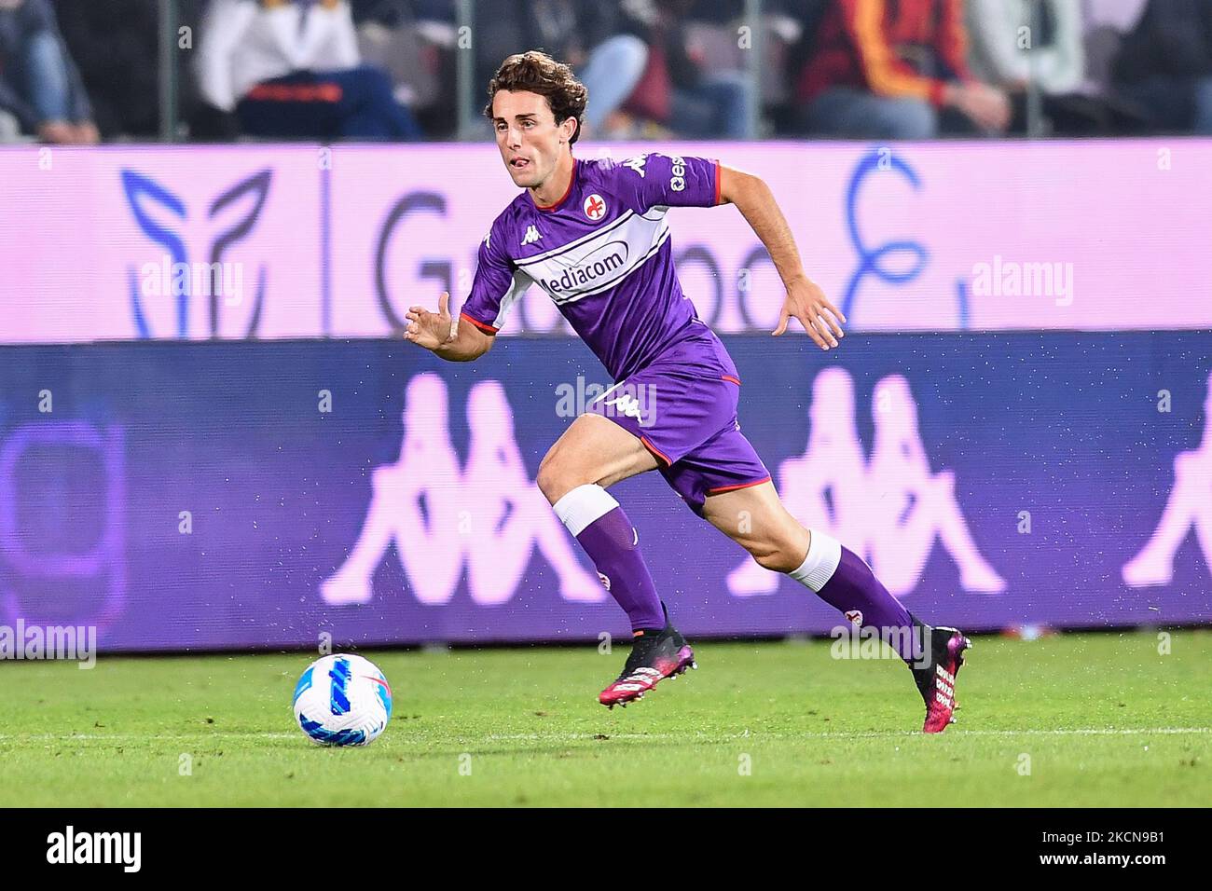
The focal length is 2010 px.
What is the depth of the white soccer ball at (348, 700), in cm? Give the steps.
Edges: (292, 700), (392, 700)
Real size ≈ 31.2 cm
Apparent size = 392 - 292 = 100 px
Depth = focal length * real size / apparent size = 2010 * 31.2 / 100 = 627.1 cm
